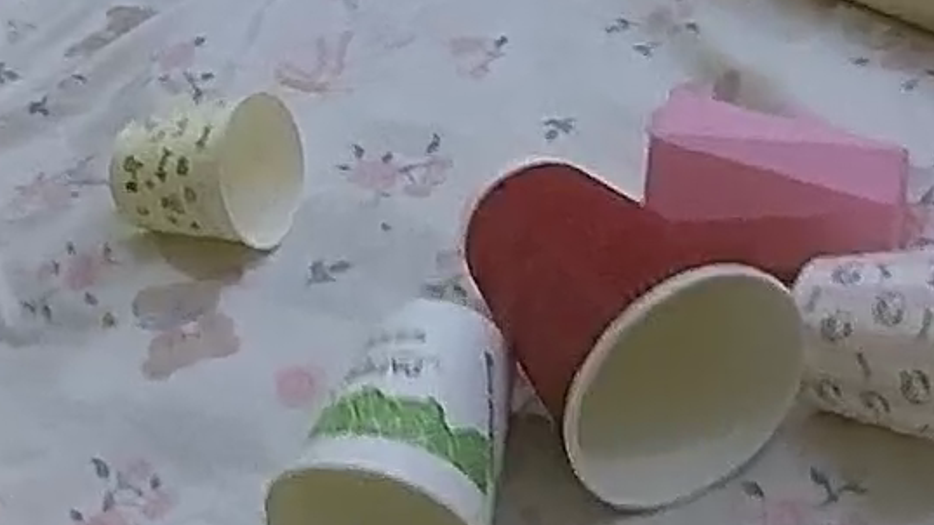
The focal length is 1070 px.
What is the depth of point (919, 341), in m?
0.305
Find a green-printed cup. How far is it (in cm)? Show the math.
Pixel: (402, 461)
Edge pixels: (330, 399), (492, 507)
Apparent span = √((492 − 330)² + (507 − 399)²) = 195 px
Actual span ≈ 5.9 cm
Depth = focal length × actual span ÷ apparent span = 1070 × 5.9 ÷ 195 = 32.4 cm
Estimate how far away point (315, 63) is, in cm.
58.1
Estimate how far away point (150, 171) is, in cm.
45.9
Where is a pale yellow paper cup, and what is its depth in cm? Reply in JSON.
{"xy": [199, 171], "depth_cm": 44.6}
